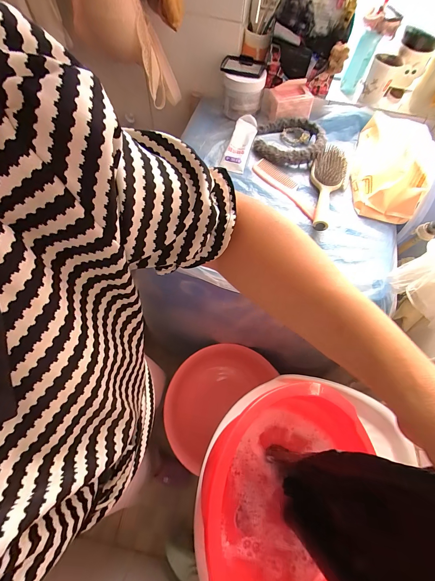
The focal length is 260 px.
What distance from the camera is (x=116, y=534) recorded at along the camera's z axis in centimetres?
103.4

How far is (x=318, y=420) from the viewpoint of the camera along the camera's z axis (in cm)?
55.6

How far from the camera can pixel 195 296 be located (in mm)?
638

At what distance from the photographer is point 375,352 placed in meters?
0.174

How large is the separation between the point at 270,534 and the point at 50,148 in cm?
64.0

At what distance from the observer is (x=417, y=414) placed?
0.155 m

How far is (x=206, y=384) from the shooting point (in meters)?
0.857

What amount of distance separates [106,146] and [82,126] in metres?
0.014

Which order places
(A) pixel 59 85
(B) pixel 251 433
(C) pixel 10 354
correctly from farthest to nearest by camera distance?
(B) pixel 251 433
(C) pixel 10 354
(A) pixel 59 85

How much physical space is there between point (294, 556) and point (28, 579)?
0.492 meters

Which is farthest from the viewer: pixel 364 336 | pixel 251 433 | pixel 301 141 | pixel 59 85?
pixel 301 141

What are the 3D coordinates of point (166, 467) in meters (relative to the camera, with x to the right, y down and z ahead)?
(-0.220, 0.764, 1.136)

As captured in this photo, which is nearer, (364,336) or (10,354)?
(10,354)

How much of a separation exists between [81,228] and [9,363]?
0.293 ft

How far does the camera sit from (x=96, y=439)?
21.3 cm

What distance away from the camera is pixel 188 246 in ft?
0.706

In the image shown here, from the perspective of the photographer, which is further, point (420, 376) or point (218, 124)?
point (218, 124)

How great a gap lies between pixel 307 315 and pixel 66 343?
0.179 meters

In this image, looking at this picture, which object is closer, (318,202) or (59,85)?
(59,85)

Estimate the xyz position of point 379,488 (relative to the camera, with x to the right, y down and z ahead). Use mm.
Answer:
(146, 178, 237)

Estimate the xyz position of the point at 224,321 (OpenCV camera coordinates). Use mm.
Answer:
(18, 84, 718)

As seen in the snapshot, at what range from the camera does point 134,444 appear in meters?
0.312

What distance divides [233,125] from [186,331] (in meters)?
0.601
